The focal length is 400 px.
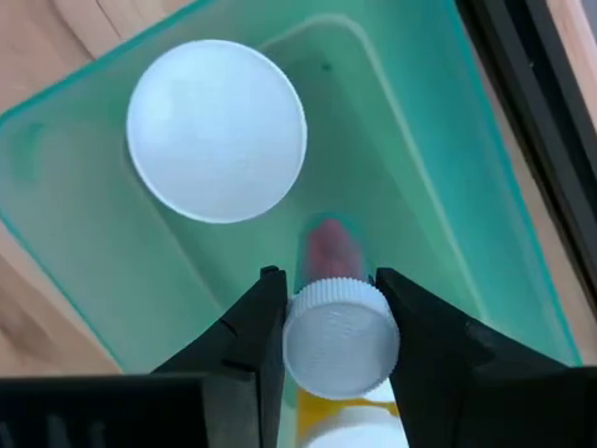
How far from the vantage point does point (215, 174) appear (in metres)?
0.10

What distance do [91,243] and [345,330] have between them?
13.8cm

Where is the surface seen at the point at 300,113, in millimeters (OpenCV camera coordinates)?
(0, -27, 100)

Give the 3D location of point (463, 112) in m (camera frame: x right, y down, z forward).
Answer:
(0.067, -0.045, 0.165)

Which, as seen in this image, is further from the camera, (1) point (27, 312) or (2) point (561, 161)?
(1) point (27, 312)

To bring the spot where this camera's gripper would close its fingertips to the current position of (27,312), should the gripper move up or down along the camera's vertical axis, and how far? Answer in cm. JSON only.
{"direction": "down", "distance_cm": 2.4}

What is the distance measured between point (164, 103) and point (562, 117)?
0.469 feet

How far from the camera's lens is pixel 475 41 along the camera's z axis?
151mm

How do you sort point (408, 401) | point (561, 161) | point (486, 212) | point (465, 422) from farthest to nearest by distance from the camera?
1. point (486, 212)
2. point (561, 161)
3. point (408, 401)
4. point (465, 422)

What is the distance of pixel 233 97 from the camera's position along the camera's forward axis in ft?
0.32

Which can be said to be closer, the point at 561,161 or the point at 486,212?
the point at 561,161

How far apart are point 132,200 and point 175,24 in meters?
0.07

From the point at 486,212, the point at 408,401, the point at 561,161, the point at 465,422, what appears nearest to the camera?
the point at 465,422

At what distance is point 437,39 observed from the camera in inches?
6.14

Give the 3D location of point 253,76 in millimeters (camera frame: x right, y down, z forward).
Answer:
(-11, -35, 96)

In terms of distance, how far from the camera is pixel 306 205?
0.18 meters

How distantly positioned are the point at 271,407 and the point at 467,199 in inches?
5.26

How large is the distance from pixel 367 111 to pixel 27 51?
0.438 feet

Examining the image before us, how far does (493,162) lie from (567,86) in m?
0.04

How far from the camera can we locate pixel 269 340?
2.83 inches

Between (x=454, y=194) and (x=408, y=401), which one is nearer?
(x=408, y=401)

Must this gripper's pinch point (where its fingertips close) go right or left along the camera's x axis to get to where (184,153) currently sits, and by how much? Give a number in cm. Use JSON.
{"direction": "left", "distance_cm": 4.0}

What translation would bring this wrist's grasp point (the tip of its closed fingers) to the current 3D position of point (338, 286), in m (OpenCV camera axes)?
(-0.003, -0.004, -0.021)

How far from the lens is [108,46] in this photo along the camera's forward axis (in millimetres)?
155

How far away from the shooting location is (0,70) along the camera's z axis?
0.16 meters

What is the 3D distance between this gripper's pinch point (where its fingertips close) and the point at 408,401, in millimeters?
34

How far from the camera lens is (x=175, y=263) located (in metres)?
0.18
